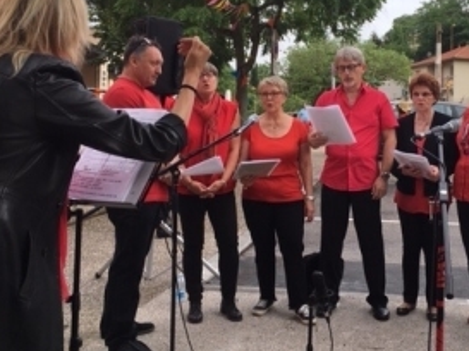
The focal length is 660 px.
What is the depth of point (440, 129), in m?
3.788
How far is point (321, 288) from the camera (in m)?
3.538
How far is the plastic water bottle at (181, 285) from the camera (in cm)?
542.6
